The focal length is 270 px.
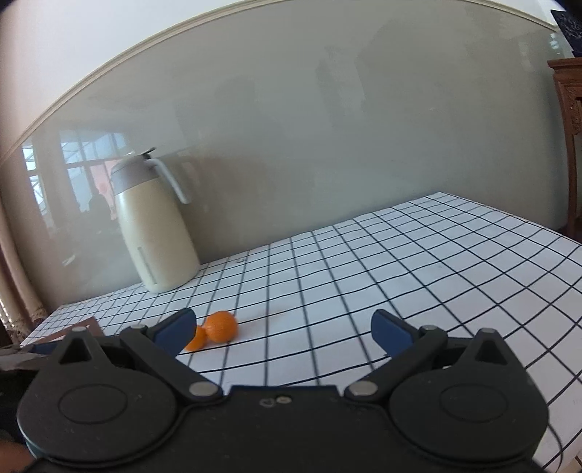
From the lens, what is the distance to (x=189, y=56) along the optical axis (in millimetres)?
467

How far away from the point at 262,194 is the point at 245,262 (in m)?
0.152

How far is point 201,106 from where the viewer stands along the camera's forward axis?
507 millimetres

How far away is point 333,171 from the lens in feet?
1.841

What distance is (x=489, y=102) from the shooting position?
1.642 ft

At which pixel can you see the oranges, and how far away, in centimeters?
[219, 325], 29.1 centimeters

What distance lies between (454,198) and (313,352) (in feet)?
1.548

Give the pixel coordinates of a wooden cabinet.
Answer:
(571, 144)

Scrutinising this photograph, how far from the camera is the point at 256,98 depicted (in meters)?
0.508

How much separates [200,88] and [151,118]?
130 millimetres

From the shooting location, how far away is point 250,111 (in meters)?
0.517

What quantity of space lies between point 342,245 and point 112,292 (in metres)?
0.589

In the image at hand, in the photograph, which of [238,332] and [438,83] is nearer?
[238,332]

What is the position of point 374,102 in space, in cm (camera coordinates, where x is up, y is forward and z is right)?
(31.6, 51.4, 19.7)

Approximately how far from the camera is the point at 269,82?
49.7 centimetres

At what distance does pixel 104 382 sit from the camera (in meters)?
0.049

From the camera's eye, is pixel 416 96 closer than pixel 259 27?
No

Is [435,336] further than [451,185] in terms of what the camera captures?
No

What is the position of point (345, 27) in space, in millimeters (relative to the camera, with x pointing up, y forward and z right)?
(497, 454, 136)
